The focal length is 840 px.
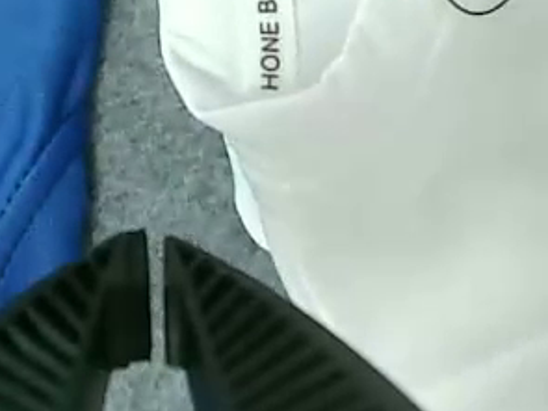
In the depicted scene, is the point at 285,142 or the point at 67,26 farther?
the point at 67,26

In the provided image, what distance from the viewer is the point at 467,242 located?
0.18m

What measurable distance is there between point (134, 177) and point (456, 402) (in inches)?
3.37

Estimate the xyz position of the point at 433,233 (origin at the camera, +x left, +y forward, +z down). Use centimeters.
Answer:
(-3.2, 17.5, 0.5)

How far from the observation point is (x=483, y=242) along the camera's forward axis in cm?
17.6

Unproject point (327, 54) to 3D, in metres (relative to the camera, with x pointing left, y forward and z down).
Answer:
(-0.011, 0.162, -0.029)

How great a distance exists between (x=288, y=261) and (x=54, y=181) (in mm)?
55

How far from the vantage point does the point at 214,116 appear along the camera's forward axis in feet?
0.52

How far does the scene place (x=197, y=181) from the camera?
19.7cm

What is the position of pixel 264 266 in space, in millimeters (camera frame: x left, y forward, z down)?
(2, 195, 14)

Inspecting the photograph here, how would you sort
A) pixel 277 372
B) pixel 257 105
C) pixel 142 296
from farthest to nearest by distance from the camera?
pixel 257 105 > pixel 142 296 > pixel 277 372

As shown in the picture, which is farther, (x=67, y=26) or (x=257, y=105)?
(x=67, y=26)

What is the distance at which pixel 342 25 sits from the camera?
162mm

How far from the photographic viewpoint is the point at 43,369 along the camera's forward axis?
0.327ft

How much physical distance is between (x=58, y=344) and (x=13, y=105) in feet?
0.30

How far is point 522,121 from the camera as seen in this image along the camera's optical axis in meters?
0.17

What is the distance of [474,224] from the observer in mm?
175

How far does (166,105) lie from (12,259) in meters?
0.05

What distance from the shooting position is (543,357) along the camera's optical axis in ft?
0.58

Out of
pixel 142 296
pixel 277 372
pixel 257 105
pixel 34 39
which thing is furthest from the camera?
pixel 34 39

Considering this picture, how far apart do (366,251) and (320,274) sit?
10 millimetres

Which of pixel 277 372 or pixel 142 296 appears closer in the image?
pixel 277 372
